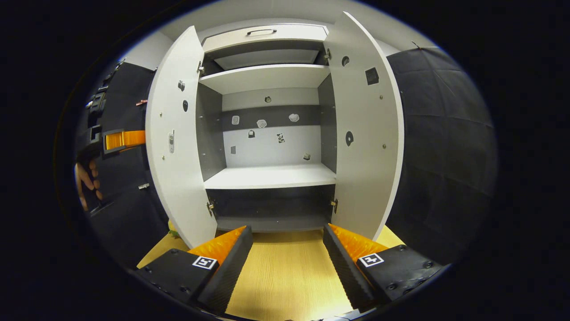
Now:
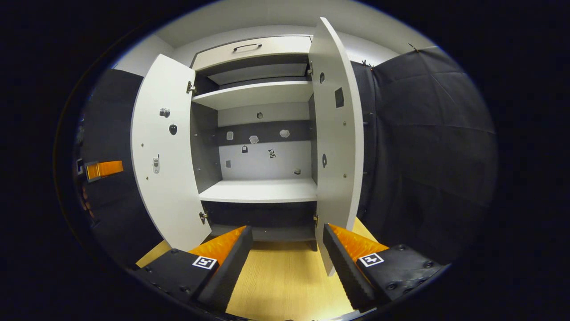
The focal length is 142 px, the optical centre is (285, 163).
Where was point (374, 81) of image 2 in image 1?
hidden
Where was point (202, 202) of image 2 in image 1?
[207, 191]
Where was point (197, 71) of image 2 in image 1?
[205, 53]
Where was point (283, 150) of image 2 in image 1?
[292, 135]
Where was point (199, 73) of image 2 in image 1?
[207, 55]
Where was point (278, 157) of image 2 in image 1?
[286, 142]
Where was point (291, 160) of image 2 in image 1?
[300, 145]
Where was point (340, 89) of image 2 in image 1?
[373, 68]
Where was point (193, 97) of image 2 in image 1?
[200, 77]
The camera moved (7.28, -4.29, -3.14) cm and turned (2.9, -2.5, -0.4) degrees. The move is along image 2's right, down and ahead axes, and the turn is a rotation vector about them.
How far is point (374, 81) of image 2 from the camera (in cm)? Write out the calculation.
In image 1: hidden, so can't triangulate
Depth ≈ 79.1 cm
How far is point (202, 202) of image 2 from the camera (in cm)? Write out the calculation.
In image 1: (207, 191)
Lens distortion: too large to triangulate
Depth ≈ 48.6 cm
